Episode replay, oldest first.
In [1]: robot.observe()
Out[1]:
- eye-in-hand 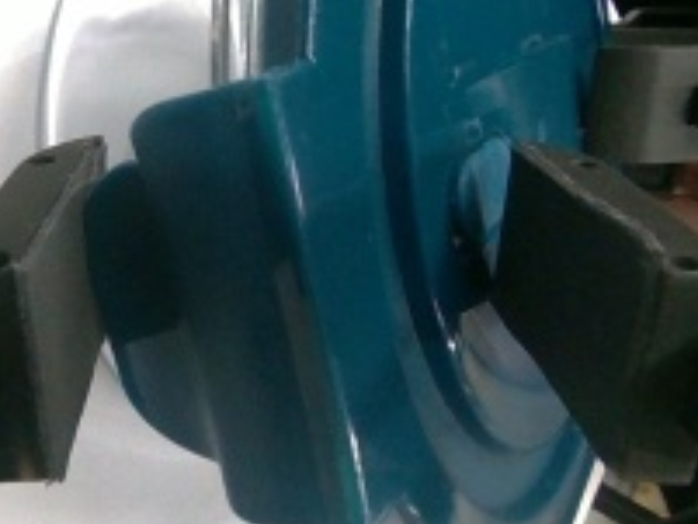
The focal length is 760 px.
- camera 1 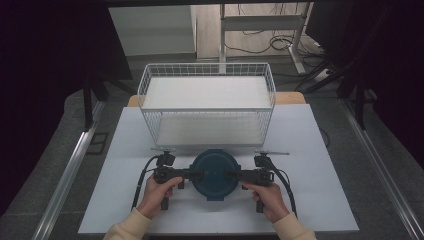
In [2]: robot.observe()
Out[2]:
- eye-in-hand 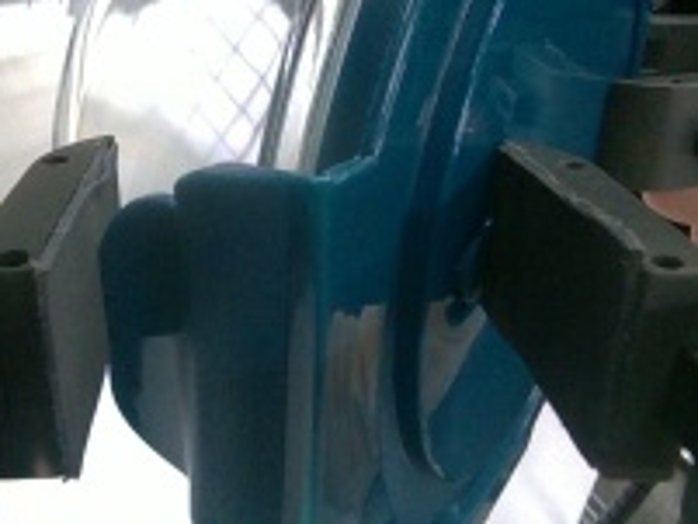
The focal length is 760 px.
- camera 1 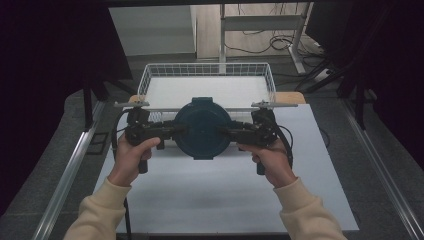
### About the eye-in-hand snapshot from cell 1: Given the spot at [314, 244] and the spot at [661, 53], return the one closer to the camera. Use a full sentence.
Out of the spot at [314, 244] and the spot at [661, 53], closest to the camera is the spot at [314, 244].

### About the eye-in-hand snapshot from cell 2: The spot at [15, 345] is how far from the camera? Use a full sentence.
The spot at [15, 345] appears at a camera distance of 3.0 inches.

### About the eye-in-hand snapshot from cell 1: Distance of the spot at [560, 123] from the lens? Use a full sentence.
Looking through the camera, the spot at [560, 123] is about 6.4 inches away.

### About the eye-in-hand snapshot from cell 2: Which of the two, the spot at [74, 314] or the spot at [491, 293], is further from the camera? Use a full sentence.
Ranking the spot at [74, 314] and the spot at [491, 293] by depth, the farther comes out as the spot at [491, 293].

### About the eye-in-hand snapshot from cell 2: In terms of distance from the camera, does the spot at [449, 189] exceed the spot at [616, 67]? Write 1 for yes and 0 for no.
0

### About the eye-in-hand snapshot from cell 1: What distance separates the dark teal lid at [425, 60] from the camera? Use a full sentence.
The distance between the camera and the dark teal lid at [425, 60] comes out to 4.0 inches.

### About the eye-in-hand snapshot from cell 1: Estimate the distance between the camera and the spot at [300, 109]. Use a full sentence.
The photo places the spot at [300, 109] at a depth of 3.2 inches.

